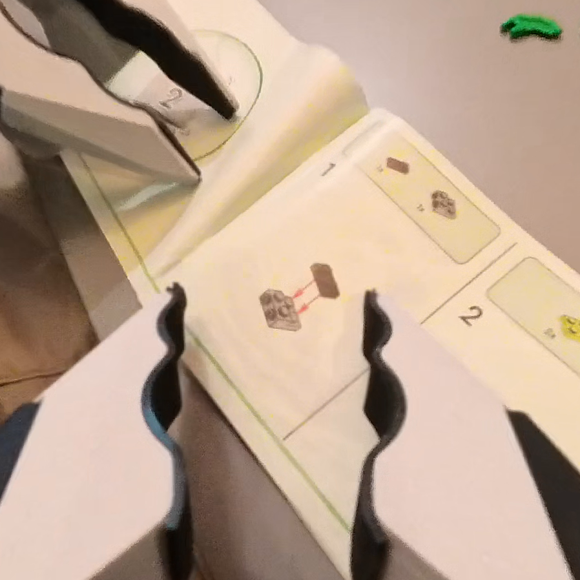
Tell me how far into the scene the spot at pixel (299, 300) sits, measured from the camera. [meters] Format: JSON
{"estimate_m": 0.166}
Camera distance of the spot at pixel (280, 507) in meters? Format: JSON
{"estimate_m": 0.139}
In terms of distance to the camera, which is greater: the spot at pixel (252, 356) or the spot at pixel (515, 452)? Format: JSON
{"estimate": "spot at pixel (252, 356)"}
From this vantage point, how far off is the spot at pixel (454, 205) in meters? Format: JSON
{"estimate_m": 0.171}
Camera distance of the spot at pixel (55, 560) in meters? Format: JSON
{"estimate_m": 0.062}
